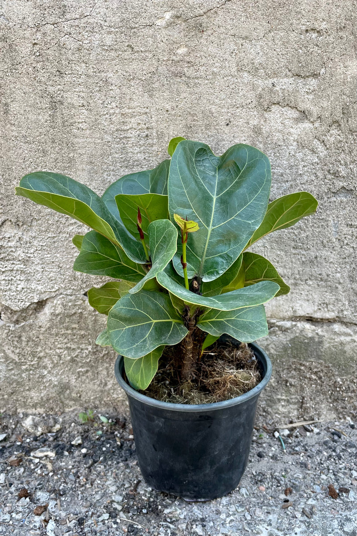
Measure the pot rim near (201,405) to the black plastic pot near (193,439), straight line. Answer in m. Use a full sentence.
The direct distance between the pot rim near (201,405) and the black plastic pot near (193,439) works out to 0.081 metres.
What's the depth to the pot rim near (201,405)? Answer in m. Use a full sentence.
The pot rim near (201,405) is at a depth of 0.837 metres.
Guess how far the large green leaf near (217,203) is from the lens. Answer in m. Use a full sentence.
The distance between the lens and the large green leaf near (217,203) is 0.839 metres.
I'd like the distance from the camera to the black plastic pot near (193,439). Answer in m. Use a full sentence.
The z-distance from the camera to the black plastic pot near (193,439) is 0.883 metres.
